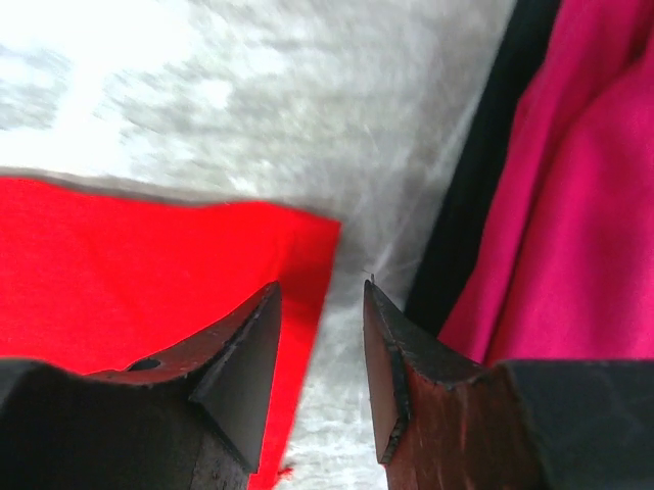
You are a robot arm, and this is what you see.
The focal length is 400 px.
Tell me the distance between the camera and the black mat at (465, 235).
148 mm
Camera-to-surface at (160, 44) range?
119 mm
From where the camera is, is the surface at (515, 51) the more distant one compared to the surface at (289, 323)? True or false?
false
